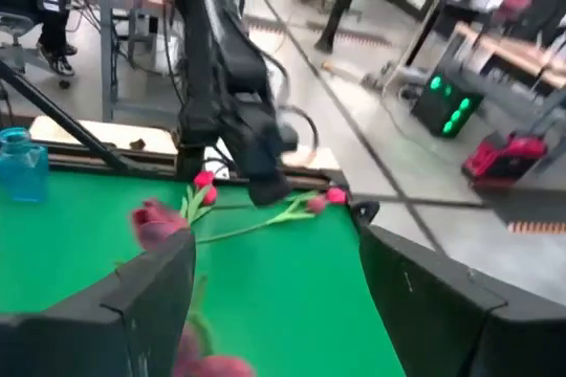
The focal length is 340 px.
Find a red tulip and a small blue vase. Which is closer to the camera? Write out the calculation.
Red tulip: at (158, 221), depth ≈ 22.4 cm
Small blue vase: at (18, 165), depth ≈ 55.0 cm
Depths: 22.4 < 55.0
Closer to the camera: red tulip
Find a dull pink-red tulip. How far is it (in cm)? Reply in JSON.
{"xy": [335, 194], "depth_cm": 77.4}
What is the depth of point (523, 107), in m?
2.80
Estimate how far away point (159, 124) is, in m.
2.20
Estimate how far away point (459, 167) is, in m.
2.91
